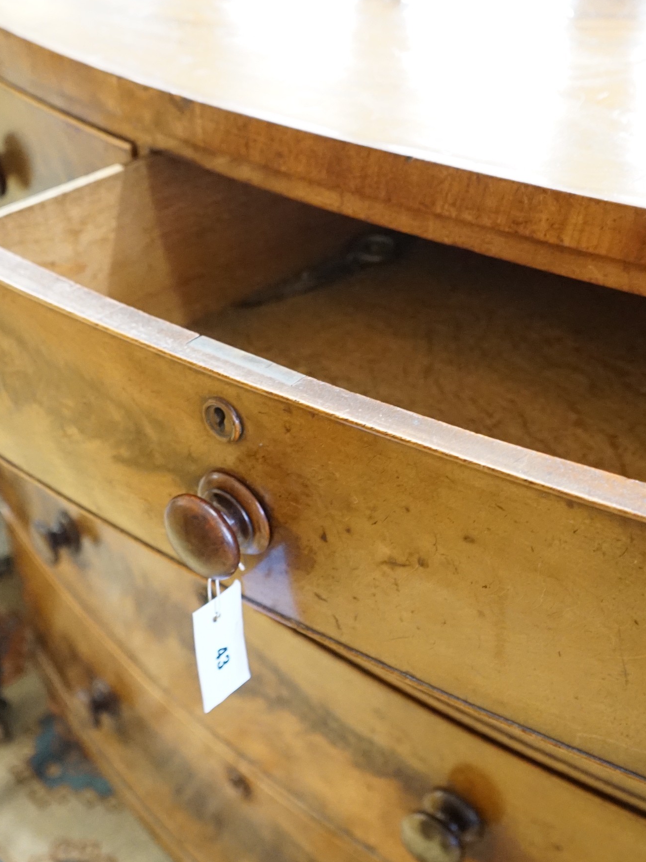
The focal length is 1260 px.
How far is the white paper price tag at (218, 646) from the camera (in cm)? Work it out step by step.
Edges: (237, 580), (207, 712)
True size ~ 6.7 cm
Size in the image = sqrt((237 - 207)**2 + (712 - 580)**2) = 135 px
Depth = focal length * true size / size in the image = 1260 * 6.7 / 135 = 62.5 cm
